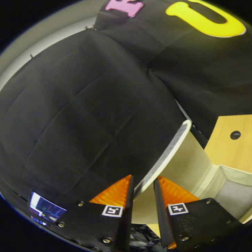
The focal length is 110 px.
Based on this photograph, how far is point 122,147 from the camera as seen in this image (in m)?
0.745

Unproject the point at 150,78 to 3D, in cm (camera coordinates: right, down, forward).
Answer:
(17.4, -41.3, 78.5)

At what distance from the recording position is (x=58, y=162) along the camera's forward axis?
635 millimetres

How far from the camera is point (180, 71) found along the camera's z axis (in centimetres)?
58.4

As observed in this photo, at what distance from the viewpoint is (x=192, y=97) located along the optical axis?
68.8 cm

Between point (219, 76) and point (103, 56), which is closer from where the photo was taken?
point (219, 76)

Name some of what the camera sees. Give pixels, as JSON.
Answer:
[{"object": "storage box", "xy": [244, 181]}, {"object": "wooden table", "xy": [244, 147]}]

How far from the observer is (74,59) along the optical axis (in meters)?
0.647

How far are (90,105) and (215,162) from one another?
773 mm

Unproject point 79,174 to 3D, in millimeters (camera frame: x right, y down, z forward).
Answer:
(-327, 364, 665)

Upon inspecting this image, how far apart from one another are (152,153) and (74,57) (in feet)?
3.337

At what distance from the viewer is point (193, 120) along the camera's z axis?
87.9 cm

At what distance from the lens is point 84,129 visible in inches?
27.02

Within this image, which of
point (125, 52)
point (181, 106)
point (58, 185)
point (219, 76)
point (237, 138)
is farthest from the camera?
point (181, 106)

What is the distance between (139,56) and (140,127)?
0.626 m

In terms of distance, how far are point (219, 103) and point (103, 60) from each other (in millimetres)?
857

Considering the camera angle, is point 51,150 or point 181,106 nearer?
point 51,150

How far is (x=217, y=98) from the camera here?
504 millimetres
